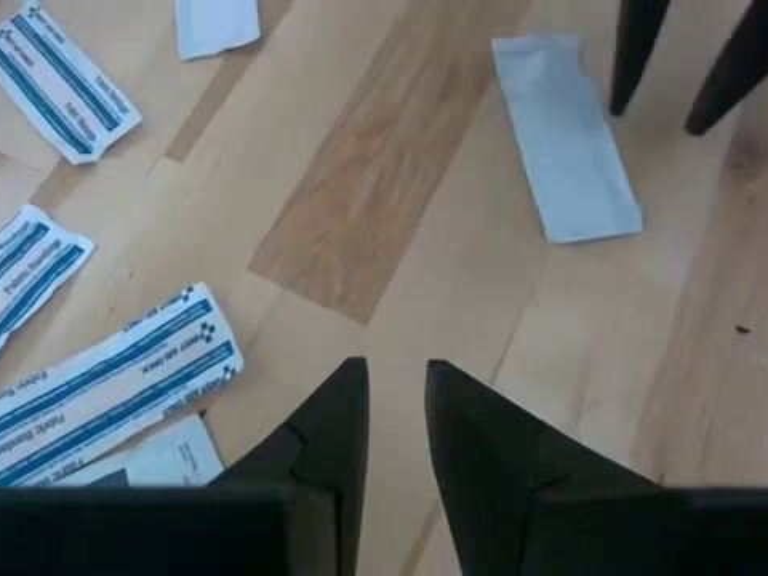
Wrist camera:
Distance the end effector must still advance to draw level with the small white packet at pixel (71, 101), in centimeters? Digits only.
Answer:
12.2
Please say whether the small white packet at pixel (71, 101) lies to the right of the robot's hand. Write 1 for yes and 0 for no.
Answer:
0
